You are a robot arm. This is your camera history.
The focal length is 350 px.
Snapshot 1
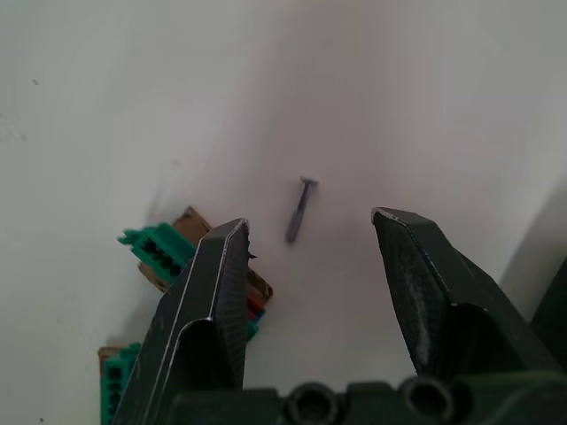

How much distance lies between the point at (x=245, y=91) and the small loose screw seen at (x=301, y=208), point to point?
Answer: 4.3 centimeters
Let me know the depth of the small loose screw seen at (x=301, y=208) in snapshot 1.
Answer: 10.5 centimeters
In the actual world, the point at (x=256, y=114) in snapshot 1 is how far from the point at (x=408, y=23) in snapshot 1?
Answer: 5.6 centimeters
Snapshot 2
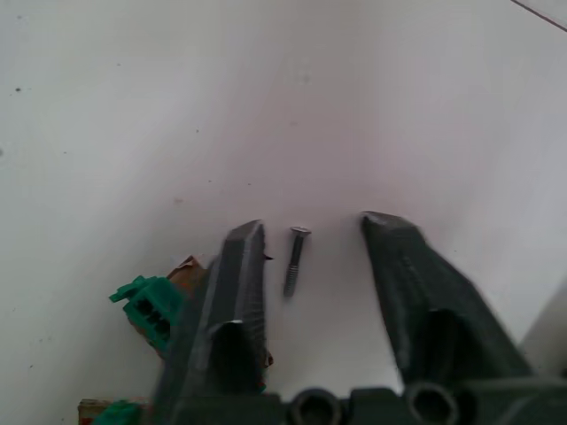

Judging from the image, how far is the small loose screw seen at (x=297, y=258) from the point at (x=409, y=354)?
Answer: 3.9 centimeters
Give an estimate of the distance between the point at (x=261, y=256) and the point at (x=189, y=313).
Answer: 3.1 centimeters
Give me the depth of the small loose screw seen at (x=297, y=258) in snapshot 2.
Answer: 9.8 centimeters
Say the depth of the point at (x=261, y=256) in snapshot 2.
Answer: 9.4 centimeters
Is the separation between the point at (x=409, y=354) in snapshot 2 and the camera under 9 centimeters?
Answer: Yes
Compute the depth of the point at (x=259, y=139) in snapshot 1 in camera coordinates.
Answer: 11.0 centimeters
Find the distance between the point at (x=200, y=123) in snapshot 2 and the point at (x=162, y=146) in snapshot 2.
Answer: 1.3 centimeters
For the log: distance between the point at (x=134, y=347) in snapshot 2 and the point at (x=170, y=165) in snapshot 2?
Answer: 5.4 centimeters
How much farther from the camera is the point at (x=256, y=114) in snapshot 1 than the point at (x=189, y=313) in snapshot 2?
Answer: 4.4 centimeters
